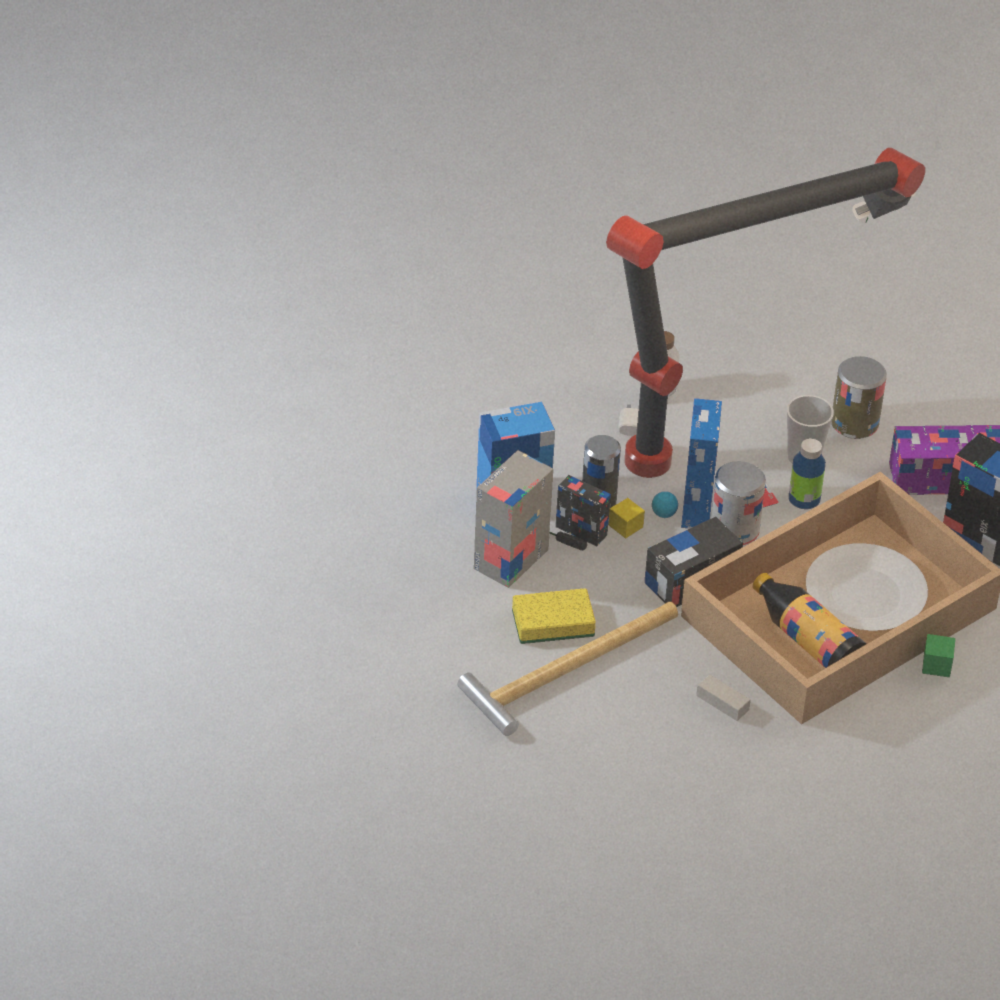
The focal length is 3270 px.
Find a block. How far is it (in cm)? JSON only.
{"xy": [723, 697], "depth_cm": 456.5}
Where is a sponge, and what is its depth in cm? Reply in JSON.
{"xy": [553, 616], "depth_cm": 465.7}
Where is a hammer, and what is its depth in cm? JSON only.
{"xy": [557, 668], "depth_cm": 459.4}
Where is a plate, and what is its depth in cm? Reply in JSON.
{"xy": [867, 586], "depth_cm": 475.5}
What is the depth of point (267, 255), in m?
5.259
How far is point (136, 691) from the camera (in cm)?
456.8
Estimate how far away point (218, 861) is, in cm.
435.3
